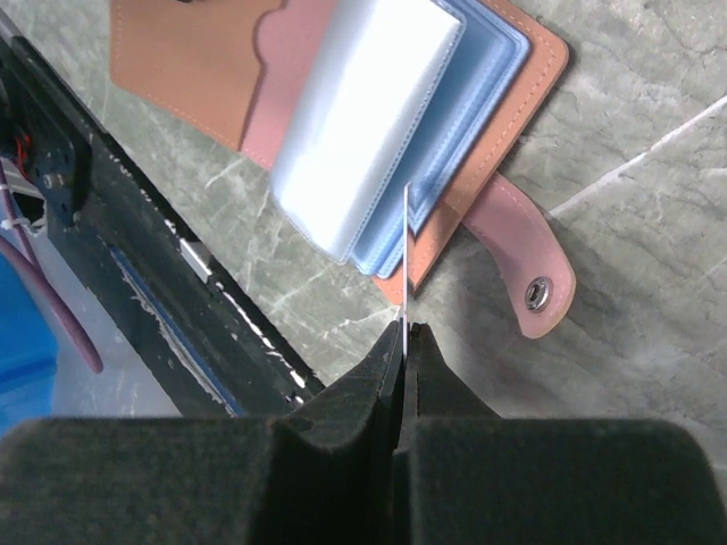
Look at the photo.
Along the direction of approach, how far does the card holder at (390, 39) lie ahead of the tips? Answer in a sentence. Along the tool axis, the card holder at (390, 39) sits beyond the tool tip by 53 mm.
